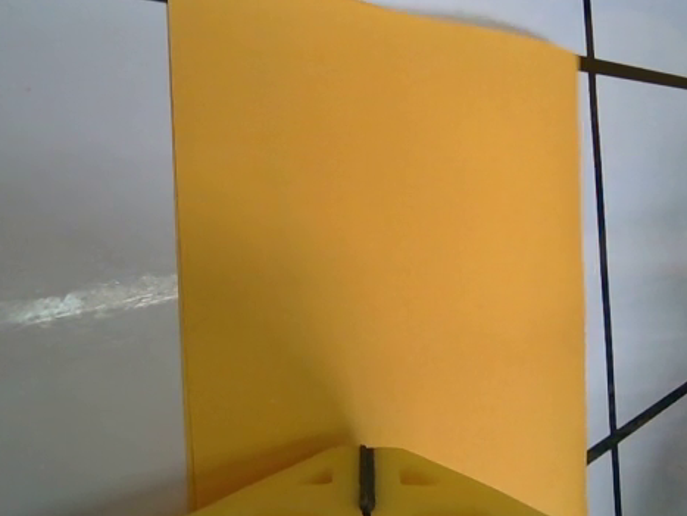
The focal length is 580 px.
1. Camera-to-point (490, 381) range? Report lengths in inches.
4.7 in
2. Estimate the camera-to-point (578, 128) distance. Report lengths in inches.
5.7 in
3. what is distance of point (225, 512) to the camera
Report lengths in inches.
2.8 in
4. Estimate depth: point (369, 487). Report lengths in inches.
3.0 in
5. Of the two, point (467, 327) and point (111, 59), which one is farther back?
Point (467, 327)
